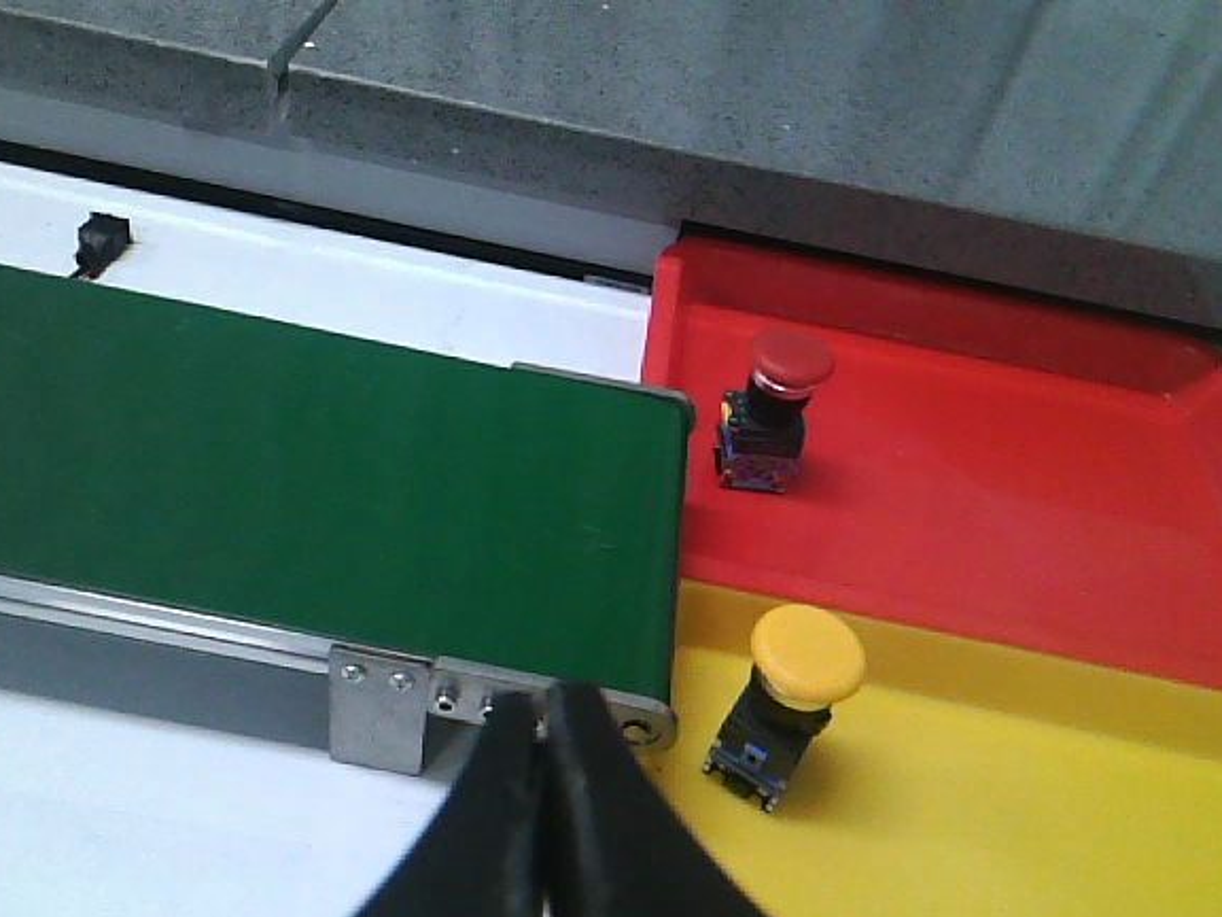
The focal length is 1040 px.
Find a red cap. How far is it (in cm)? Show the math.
Location: (792, 359)
Edges: (754, 361), (834, 361)
Size in the image = 834 - 754 = 80 px
True size ~ 3.5 cm
Depth = focal length * true size / size in the image = 1040 * 3.5 / 80 = 45.5 cm
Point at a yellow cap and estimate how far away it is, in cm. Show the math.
Location: (807, 652)
Edges: (786, 605), (831, 703)
Size in the image = sqrt((831 - 786)**2 + (703 - 605)**2) = 108 px
True size ~ 3.6 cm
Depth = focal length * true size / size in the image = 1040 * 3.6 / 108 = 34.7 cm
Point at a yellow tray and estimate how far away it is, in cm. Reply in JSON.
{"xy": [996, 839], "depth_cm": 38.9}
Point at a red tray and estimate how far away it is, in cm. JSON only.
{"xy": [1013, 482], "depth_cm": 53.0}
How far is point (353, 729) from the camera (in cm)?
36.1
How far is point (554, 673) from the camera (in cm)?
33.4
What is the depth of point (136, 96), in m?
0.564
